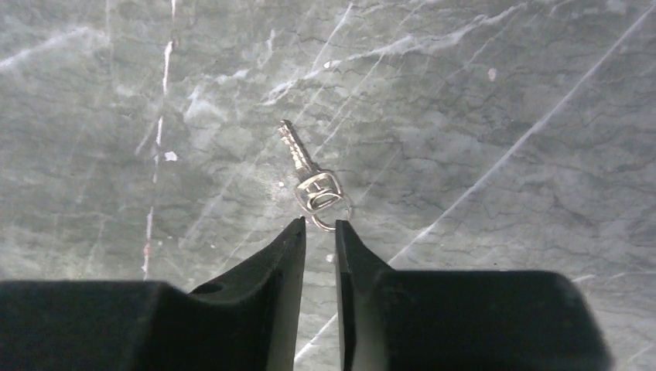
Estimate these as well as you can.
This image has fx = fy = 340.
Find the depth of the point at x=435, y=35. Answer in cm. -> 15.7 cm
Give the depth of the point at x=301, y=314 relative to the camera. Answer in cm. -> 21.8 cm
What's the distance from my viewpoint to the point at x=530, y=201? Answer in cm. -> 17.4 cm
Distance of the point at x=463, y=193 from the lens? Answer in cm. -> 17.8 cm
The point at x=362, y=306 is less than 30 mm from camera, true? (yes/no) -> no
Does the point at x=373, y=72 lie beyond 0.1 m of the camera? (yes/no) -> yes
